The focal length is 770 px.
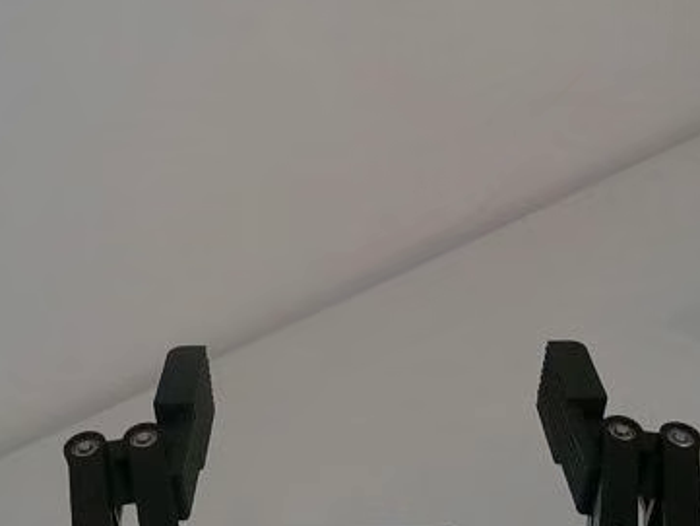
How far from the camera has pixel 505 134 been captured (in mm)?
457

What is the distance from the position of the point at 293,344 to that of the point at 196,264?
0.062 m

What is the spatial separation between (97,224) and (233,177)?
68mm

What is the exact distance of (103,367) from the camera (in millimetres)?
368

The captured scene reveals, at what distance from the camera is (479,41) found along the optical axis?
42.2 centimetres

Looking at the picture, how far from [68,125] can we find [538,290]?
0.794 feet

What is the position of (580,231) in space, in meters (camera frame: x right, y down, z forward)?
(0.135, -0.018, 0.449)

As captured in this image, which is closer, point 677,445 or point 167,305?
point 677,445

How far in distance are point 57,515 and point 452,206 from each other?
10.60 inches

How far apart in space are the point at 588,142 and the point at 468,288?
15.7 centimetres

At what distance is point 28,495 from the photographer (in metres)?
0.324

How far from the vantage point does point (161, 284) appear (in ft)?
1.218

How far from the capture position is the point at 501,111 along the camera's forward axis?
448 millimetres

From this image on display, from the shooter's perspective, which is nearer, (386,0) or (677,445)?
(677,445)

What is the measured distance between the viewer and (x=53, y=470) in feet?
1.113

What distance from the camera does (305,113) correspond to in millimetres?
381

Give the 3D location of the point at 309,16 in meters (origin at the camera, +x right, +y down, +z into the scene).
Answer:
(-0.019, -0.116, 0.362)

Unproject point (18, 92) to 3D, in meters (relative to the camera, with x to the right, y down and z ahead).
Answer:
(-0.132, -0.068, 0.304)

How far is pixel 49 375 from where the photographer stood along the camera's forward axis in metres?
0.354

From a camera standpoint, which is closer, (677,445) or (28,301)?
(677,445)

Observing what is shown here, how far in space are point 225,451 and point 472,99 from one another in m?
0.238
